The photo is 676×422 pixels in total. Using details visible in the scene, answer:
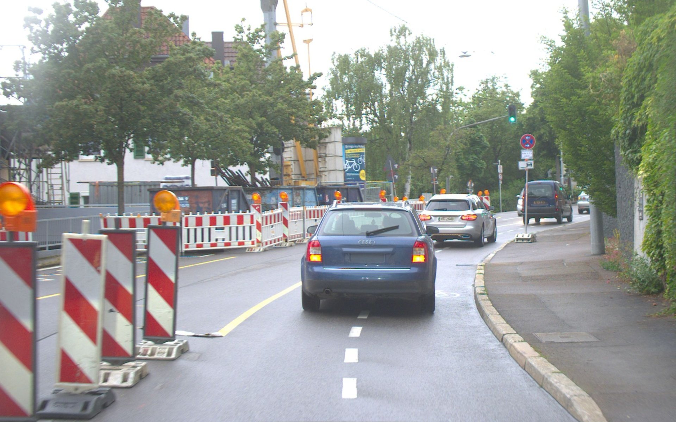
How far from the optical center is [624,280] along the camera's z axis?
1932 cm

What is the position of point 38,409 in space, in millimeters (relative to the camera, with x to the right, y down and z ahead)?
(-1747, 1181, 7084)

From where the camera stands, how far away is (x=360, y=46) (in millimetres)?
75771

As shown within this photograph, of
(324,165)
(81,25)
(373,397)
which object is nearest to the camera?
(373,397)

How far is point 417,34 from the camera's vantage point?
77.0 m

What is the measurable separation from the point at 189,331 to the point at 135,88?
64.4 feet

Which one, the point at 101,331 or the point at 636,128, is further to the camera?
the point at 636,128

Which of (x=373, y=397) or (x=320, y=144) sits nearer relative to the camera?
(x=373, y=397)

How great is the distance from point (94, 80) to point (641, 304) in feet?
67.7

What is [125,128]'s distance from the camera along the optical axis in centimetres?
3212

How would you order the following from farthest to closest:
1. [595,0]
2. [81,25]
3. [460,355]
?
[81,25] → [595,0] → [460,355]

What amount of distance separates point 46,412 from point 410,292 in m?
7.26

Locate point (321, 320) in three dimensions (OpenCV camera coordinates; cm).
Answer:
(-18, 142, 1519)

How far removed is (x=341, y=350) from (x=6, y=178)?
34.3 meters

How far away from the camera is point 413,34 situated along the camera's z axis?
76246 mm

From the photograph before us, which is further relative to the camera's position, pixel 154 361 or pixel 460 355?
pixel 460 355

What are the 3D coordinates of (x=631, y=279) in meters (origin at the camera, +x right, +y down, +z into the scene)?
(4.74, 1.16, 19.33)

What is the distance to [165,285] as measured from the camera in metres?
11.2

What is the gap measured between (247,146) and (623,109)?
69.8 ft

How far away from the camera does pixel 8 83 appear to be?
117 ft

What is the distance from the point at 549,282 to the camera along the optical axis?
64.0 feet

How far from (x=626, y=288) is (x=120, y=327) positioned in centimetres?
1030

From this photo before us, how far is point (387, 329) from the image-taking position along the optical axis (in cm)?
1397
